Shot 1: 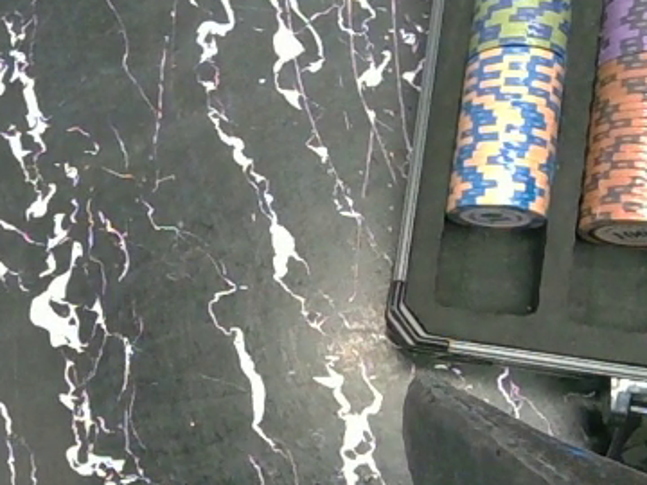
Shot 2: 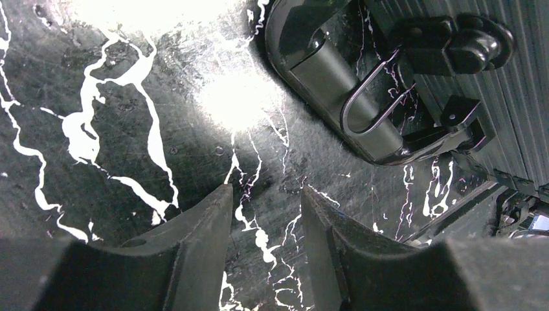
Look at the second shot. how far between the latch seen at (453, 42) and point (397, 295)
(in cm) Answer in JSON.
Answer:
{"answer_cm": 11.6}
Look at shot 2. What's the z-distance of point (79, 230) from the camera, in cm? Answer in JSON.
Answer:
{"answer_cm": 12.1}
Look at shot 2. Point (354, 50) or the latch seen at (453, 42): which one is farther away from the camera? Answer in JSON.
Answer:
{"answer": "point (354, 50)"}
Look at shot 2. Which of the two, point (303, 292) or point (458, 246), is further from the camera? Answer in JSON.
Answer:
{"answer": "point (303, 292)"}
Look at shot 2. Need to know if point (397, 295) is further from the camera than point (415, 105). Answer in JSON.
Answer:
{"answer": false}
